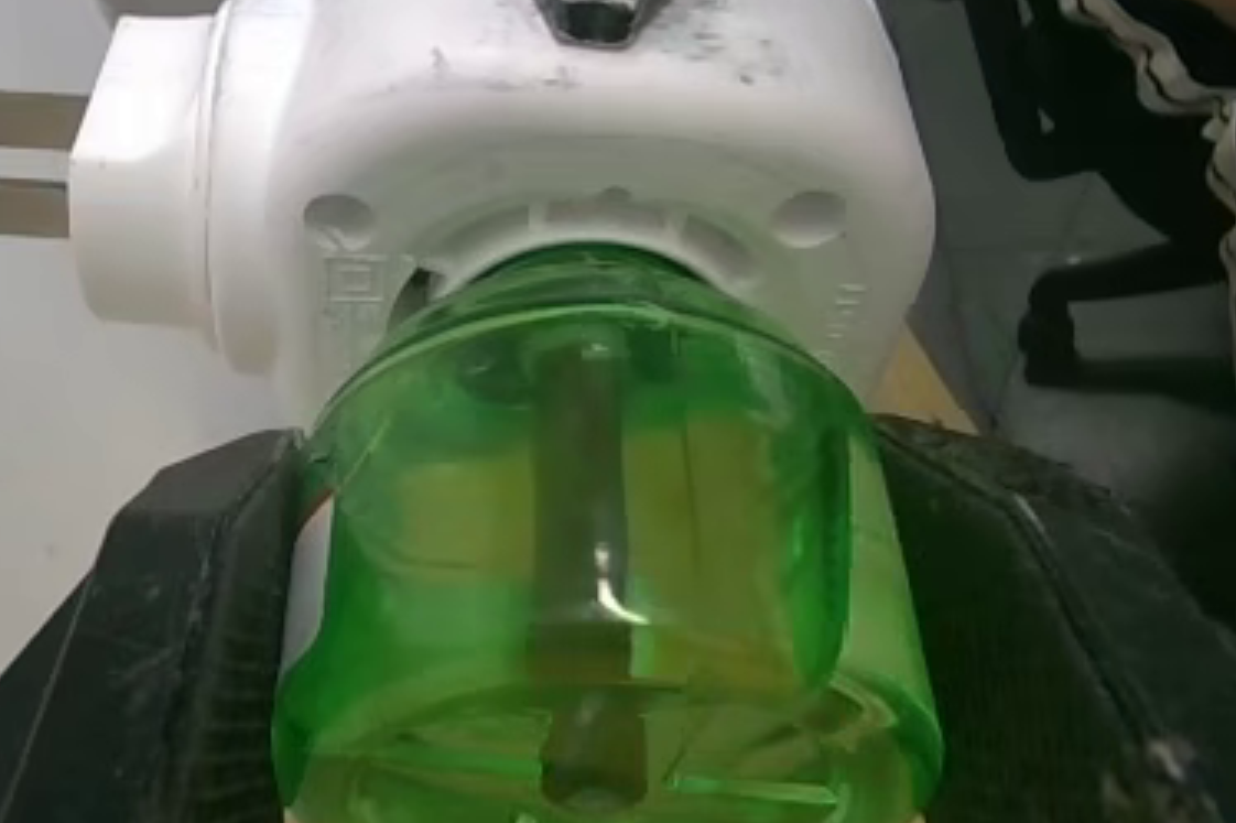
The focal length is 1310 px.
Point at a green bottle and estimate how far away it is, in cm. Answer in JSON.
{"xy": [603, 662], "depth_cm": 6.7}
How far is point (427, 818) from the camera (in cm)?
8.1
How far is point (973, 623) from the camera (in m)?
0.076
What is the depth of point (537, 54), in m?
0.088
